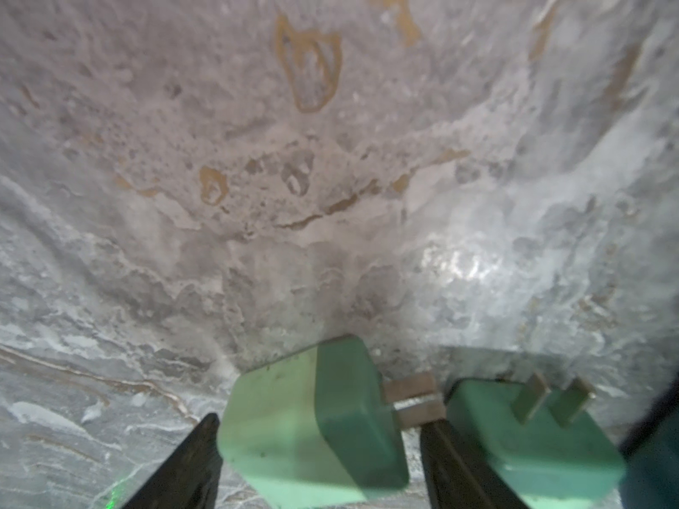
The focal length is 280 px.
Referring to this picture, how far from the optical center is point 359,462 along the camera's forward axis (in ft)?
0.24

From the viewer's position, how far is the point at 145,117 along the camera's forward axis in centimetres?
6.0

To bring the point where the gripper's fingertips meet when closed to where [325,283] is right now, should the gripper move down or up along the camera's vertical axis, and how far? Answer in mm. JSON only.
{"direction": "up", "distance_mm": 44}

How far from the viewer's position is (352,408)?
0.07 metres

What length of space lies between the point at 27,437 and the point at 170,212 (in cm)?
12.4

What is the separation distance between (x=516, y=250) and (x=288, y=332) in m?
0.07

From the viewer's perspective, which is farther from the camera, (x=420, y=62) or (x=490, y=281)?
(x=490, y=281)

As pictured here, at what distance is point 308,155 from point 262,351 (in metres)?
0.06

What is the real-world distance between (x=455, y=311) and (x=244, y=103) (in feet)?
0.25

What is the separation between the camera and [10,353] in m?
0.09

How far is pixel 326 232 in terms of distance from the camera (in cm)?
7.4

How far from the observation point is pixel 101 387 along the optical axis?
0.317 feet

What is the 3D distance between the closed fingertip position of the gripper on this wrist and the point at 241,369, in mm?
32

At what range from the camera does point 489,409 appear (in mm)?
90

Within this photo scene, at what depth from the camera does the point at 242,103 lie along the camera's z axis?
0.196ft

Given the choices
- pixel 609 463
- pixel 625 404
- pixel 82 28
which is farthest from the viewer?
pixel 625 404

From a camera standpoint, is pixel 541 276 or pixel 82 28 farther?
pixel 541 276

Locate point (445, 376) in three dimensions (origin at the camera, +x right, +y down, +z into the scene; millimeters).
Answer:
(36, 39, 99)

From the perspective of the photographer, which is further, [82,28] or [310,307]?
[310,307]

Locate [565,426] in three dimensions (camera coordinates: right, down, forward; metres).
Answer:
(0.067, 0.048, 0.088)

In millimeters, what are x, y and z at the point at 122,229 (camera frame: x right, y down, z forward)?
(-57, -6, 71)

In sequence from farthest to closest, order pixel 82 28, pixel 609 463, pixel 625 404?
1. pixel 625 404
2. pixel 609 463
3. pixel 82 28

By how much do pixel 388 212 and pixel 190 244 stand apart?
5.2cm

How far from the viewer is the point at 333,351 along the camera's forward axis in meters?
0.08

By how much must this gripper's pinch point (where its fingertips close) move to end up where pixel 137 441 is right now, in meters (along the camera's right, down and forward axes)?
(-0.077, 0.020, 0.017)

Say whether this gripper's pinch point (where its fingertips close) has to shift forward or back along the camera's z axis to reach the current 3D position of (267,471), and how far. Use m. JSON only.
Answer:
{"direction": "back", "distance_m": 0.017}
